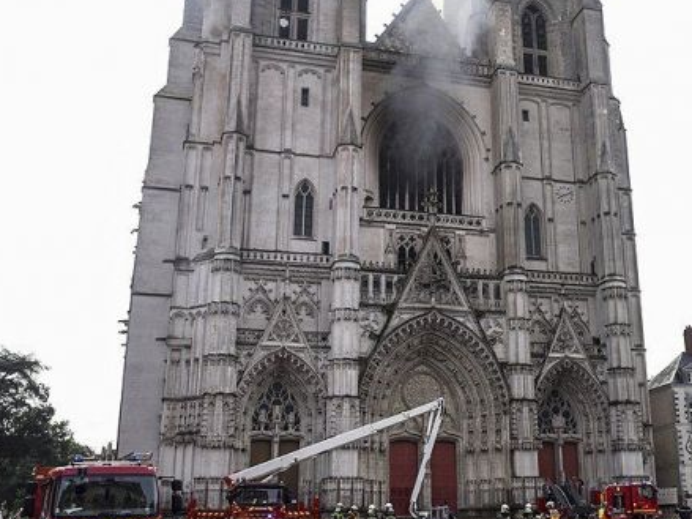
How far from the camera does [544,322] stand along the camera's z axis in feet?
120

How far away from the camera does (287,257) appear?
35.3 m

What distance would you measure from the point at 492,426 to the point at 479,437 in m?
0.83

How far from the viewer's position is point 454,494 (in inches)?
1348

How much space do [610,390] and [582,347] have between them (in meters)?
2.23

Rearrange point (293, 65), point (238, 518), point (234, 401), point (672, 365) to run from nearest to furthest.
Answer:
point (238, 518), point (234, 401), point (293, 65), point (672, 365)

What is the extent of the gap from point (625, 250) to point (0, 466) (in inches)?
1440

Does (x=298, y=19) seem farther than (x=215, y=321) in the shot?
Yes

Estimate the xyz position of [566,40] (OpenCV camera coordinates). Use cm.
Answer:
(1177, -1170, 4283)

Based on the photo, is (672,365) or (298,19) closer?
(298,19)

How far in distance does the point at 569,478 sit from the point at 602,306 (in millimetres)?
7910

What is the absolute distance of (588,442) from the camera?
35418 mm

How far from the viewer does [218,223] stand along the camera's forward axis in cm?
3475

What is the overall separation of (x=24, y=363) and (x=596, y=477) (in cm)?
3058

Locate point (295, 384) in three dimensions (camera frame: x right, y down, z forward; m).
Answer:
(-2.06, 5.14, 34.03)

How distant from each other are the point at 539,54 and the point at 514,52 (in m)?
2.03

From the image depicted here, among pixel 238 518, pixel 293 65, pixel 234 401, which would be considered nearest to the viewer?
pixel 238 518

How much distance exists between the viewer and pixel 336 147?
36.1 m

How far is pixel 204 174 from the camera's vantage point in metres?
36.3

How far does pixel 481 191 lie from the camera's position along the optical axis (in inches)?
1545

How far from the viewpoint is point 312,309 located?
3471cm

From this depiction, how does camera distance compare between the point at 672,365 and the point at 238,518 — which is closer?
the point at 238,518

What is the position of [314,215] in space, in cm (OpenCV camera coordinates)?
(-139, -198, 3683)
